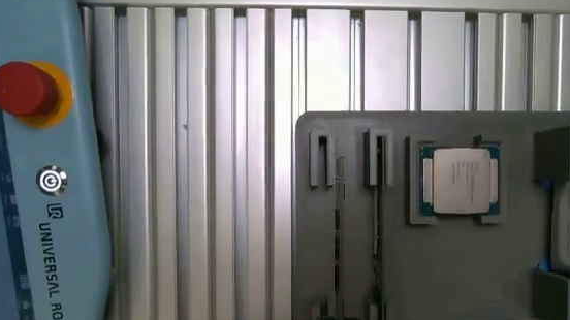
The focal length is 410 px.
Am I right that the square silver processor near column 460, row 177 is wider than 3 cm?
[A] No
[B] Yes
[B]
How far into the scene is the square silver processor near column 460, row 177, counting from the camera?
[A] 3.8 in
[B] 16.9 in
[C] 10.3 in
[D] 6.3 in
[C]
